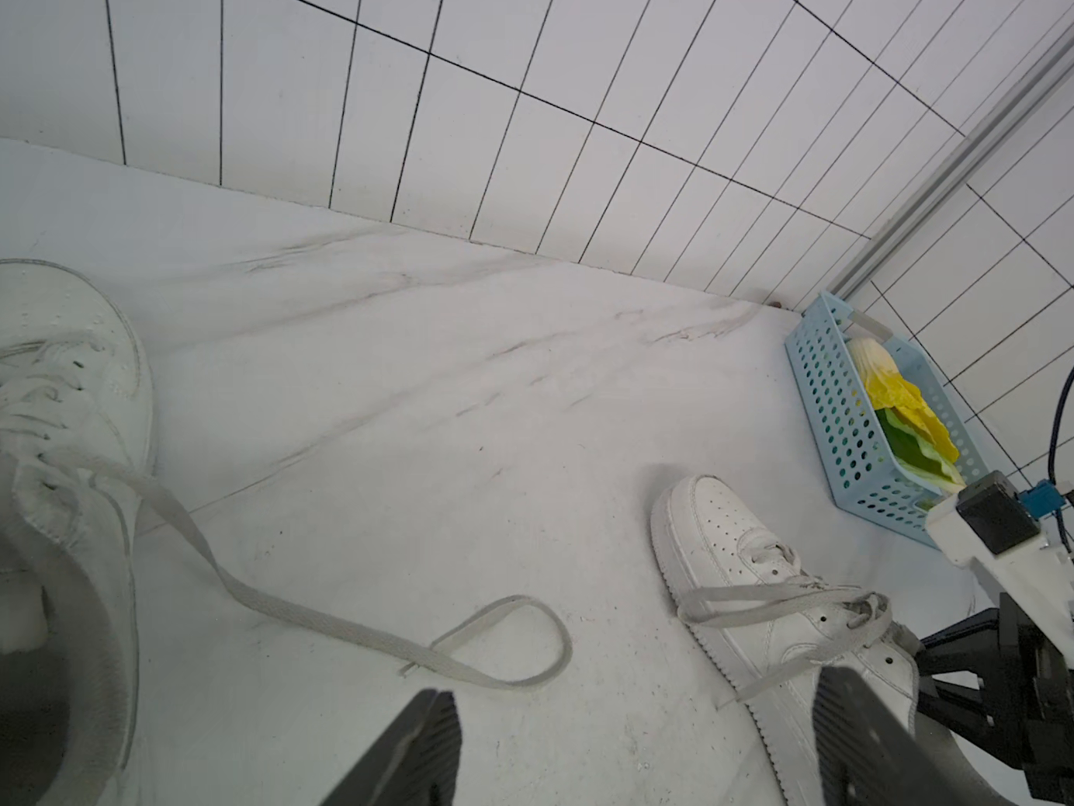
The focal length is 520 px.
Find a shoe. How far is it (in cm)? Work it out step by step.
Pixel: (774, 624)
Edge pixels: (732, 688), (888, 604)
Apparent span = sqrt((888 - 732)^2 + (688 - 604)^2) = 177 px
Physical span ≈ 11.2 cm
Distance from the camera = focal length * physical span / apparent span = 520 * 11.2 / 177 = 32.9 cm
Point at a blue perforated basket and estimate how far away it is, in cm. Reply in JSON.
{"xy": [872, 488], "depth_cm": 51.5}
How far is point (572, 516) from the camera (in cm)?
37.9
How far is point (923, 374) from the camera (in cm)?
71.1
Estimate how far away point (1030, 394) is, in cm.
63.1
